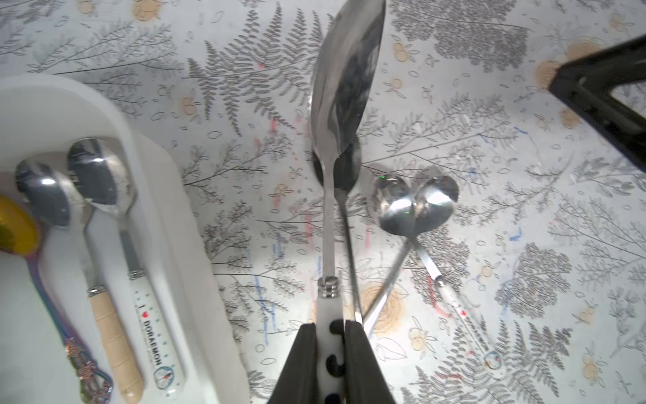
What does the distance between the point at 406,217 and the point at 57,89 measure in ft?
0.71

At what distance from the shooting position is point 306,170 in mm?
185

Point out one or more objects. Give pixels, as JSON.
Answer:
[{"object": "spoon", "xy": [345, 87]}]

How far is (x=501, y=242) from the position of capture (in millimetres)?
196

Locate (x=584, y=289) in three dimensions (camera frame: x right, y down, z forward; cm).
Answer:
(22.7, 7.1, 20.0)

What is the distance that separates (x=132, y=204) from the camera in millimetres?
169

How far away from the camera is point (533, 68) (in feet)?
0.68

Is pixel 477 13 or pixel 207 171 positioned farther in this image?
pixel 477 13

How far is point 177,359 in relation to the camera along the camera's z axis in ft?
0.55

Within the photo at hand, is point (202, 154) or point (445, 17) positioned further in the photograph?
point (445, 17)

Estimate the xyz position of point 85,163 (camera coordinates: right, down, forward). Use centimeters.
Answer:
(-15.5, -2.4, 14.6)

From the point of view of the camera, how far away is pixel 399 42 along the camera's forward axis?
197mm

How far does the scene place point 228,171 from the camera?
0.18 metres

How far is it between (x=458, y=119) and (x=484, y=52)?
0.07 m

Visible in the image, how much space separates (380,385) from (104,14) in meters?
0.29

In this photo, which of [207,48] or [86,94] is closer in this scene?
[86,94]

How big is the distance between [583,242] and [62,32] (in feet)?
1.50

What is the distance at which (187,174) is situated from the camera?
177 mm
